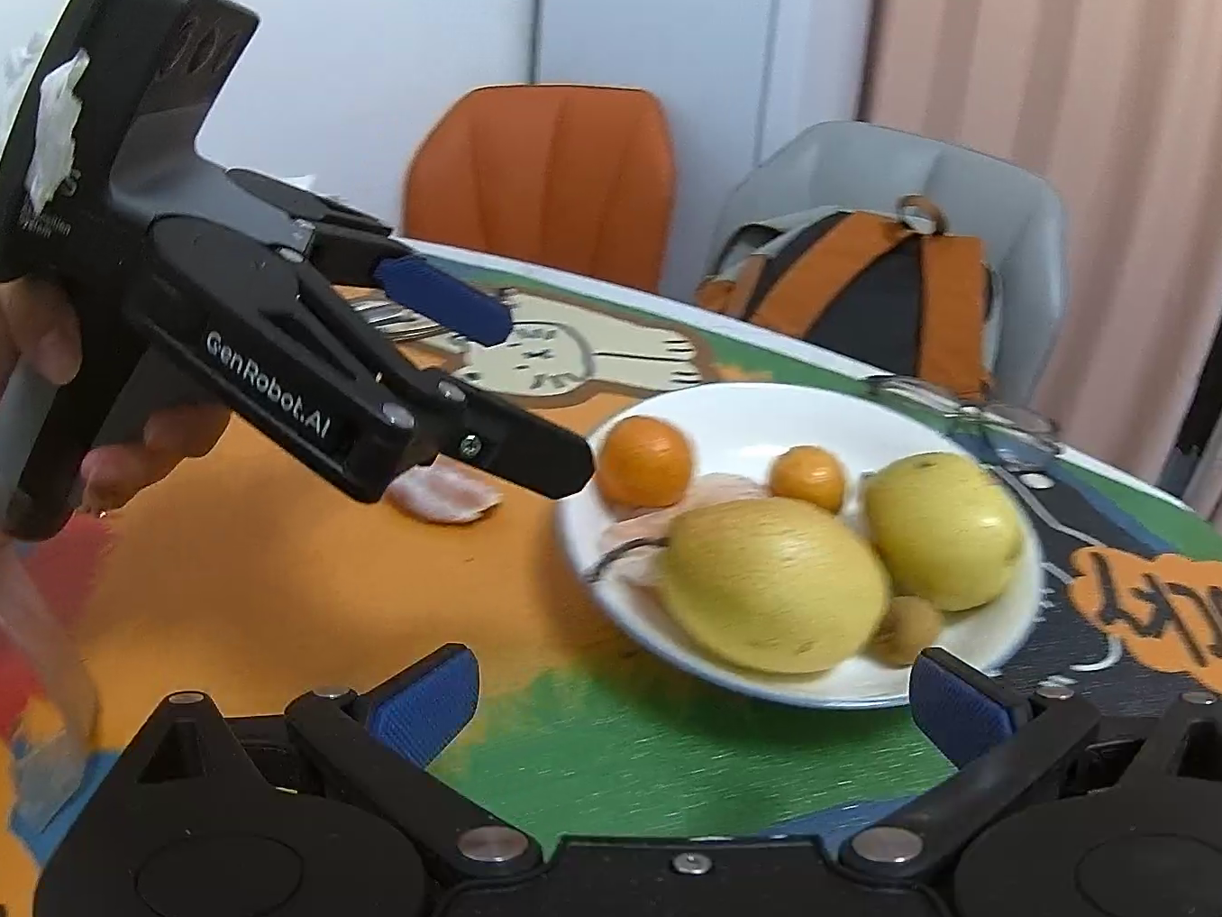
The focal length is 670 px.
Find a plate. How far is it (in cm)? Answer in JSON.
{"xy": [736, 417], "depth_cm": 34.3}
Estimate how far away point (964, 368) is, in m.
0.638
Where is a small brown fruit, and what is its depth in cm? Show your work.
Position in the image: (907, 629)
Opposite edges: (889, 666), (924, 602)
Apparent size = √((924 − 889)² + (666 − 602)²) = 73 px
Real size ≈ 2.7 cm
Depth = focal length × real size / apparent size = 670 × 2.7 / 73 = 24.8 cm
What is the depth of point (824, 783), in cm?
21.1
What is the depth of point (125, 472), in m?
0.140
